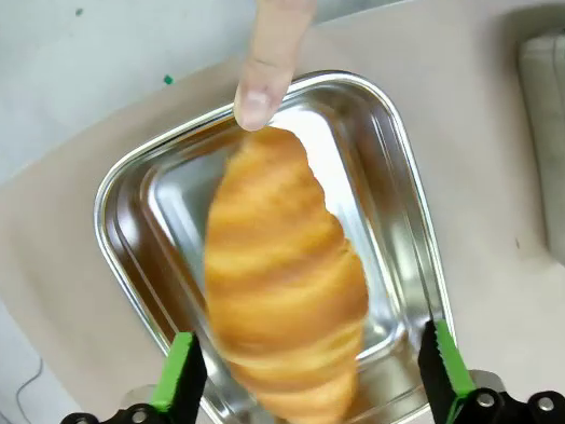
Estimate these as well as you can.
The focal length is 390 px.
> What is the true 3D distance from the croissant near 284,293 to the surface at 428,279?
7.8cm
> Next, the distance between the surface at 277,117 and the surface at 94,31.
95.9cm
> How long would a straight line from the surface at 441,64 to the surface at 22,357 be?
147.6cm
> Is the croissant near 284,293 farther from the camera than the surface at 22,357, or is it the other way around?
The surface at 22,357
